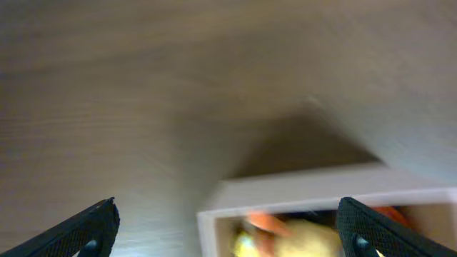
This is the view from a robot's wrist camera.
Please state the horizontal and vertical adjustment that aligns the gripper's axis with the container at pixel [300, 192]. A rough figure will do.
7 centimeters to the right / 8 centimeters down
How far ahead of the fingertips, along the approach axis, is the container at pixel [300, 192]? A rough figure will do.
10 centimeters
